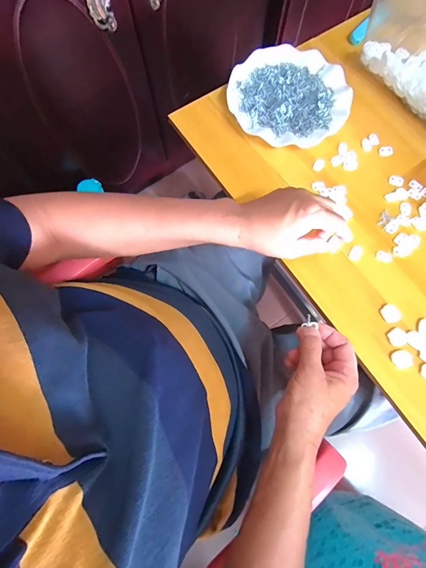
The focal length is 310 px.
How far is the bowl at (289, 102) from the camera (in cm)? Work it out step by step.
Opposite edges: (225, 94), (353, 94)
True size ≈ 19.8 cm
Size in the image = 353 - 225 = 128 px
Depth = focal length × true size / size in the image = 310 × 19.8 / 128 = 48.0 cm
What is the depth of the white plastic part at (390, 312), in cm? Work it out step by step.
Opposite edges: (380, 313), (401, 313)
True size ≈ 2.7 cm
Size in the image = 401 - 380 = 21 px
Depth = focal length × true size / size in the image = 310 × 2.7 / 21 = 39.9 cm
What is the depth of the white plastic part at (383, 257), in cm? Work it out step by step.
Opposite edges: (375, 256), (392, 256)
True size ≈ 2.4 cm
Size in the image = 392 - 375 = 17 px
Depth = focal length × true size / size in the image = 310 × 2.4 / 17 = 43.8 cm
